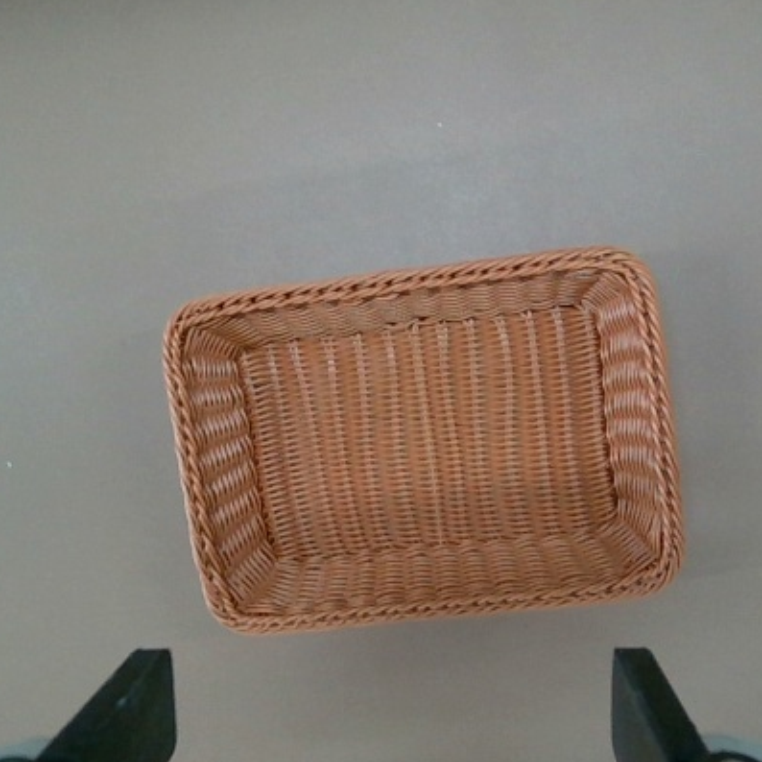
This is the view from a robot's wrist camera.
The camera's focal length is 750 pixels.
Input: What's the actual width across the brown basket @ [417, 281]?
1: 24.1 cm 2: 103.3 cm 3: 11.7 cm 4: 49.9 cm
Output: 1
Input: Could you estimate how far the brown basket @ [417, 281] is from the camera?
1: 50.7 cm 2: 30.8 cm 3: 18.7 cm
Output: 1
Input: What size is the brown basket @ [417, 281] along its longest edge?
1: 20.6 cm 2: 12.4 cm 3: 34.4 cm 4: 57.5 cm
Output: 3
